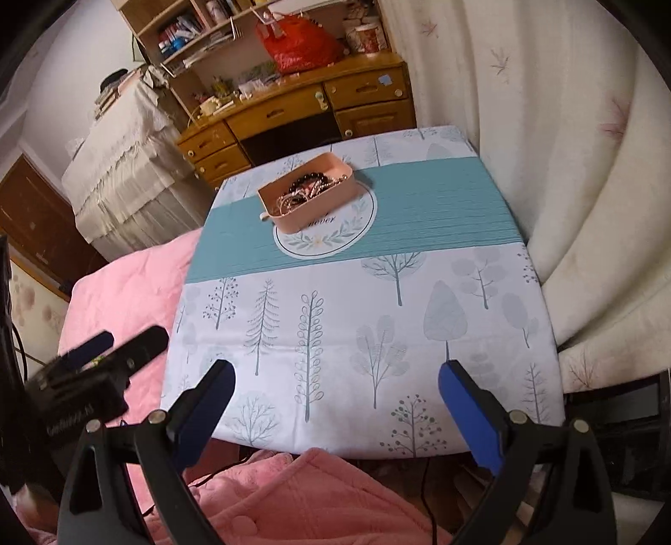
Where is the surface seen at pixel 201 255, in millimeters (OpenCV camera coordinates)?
(-309, -43, 546)

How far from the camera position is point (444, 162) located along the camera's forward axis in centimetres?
46.4

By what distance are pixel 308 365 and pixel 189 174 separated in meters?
1.46

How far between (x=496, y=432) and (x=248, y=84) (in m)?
1.52

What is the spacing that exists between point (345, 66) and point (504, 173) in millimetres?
908

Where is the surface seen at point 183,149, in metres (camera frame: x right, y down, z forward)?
(-0.815, -0.677, 1.115)

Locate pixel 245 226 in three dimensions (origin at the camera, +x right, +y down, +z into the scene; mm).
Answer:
(-195, -103, 540)

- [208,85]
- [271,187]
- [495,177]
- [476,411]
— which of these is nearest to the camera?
[476,411]

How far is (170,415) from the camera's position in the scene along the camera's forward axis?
6.8 centimetres

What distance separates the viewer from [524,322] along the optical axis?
0.895 feet

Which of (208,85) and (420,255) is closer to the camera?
(420,255)

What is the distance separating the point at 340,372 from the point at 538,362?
0.872 feet

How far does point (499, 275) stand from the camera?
317 mm

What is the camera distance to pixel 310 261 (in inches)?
16.98

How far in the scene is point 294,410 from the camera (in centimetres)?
31.0

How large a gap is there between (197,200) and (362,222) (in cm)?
133.9

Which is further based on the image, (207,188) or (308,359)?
(207,188)

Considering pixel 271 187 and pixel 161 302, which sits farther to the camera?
pixel 161 302

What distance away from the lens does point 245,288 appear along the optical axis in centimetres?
44.7

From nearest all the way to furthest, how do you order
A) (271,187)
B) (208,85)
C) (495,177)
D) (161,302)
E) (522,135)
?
(522,135) < (495,177) < (271,187) < (161,302) < (208,85)

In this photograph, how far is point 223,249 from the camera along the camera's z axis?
0.53 m

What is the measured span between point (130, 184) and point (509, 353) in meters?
1.84

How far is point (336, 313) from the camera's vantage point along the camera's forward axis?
14.46 inches
